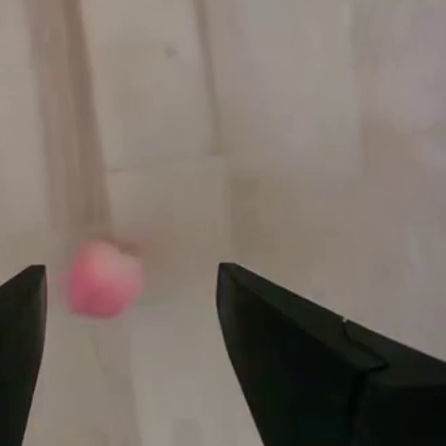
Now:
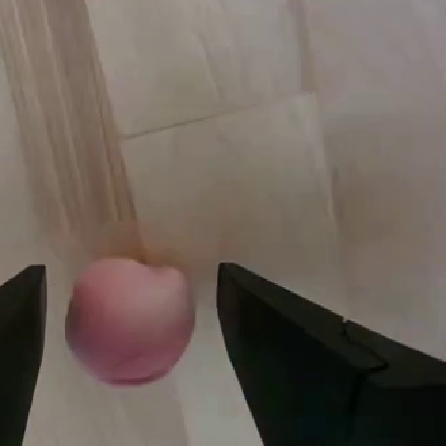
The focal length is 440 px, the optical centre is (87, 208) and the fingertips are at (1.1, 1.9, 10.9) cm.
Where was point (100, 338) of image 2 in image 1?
[84, 290]
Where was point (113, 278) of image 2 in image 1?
[95, 254]
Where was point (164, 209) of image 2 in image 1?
[130, 216]
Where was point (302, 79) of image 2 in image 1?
[216, 146]
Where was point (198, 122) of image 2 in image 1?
[155, 166]
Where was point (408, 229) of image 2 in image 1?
[276, 239]
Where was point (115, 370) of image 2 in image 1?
[91, 310]
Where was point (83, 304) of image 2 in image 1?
[75, 269]
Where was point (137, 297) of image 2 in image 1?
[110, 267]
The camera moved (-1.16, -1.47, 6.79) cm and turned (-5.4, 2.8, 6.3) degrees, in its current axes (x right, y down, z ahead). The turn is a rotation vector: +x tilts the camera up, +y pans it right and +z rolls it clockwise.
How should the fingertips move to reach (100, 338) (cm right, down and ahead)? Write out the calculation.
Match in image 1: (84, 290)
Lens distortion: small
Without the rotation = (84, 290) rotated by (5.4, -2.8, -6.3) degrees = (69, 249)
Parallax in y = 249 - 338 = -89 px
Pixels from centre = 249 - 208 = 41 px
Depth = (focal length * move down - pixels from centre * move ahead) / parallax = (440 * (-1.47) - 41 * 6.79) / (-89) = (-646.8 - 278.39) / (-89) = -925.19 / (-89) = 10.4 cm
Right of the camera = (x - centre x) * depth / focal length = (100 - 87) * 10.4 / 440 = 0.3 cm
Down from the camera = (y - centre y) * depth / focal length = (338 - 208) * 10.4 / 440 = 3.1 cm
From the fingertips = (right, down, depth) - fingertips = (0.3, 3.1, 10.4) - (1.1, 1.9, 10.9) = (-0.8, 1.2, -0.5) cm
Would closing now pinch that exact spot? yes
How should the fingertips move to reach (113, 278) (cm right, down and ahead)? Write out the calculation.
Match in image 1: (95, 254)
Lens distortion: small
Without the rotation = (95, 254) rotated by (5.4, -2.8, -6.3) degrees = (76, 212)
Parallax in y = 212 - 278 = -66 px
Pixels from centre = 212 - 208 = 4 px
Depth = (focal length * move down - pixels from centre * move ahead) / parallax = (440 * (-1.47) - 4 * 6.79) / (-66) = (-646.8 - 27.16) / (-66) = -673.96 / (-66) = 10.2 cm
Right of the camera = (x - centre x) * depth / focal length = (113 - 87) * 10.2 / 440 = 0.6 cm
Down from the camera = (y - centre y) * depth / focal length = (278 - 208) * 10.2 / 440 = 1.6 cm
From the fingertips = (right, down, depth) - fingertips = (0.6, 1.6, 10.2) - (1.1, 1.9, 10.9) = (-0.5, -0.3, -0.7) cm
Would closing now pinch that exact spot? yes
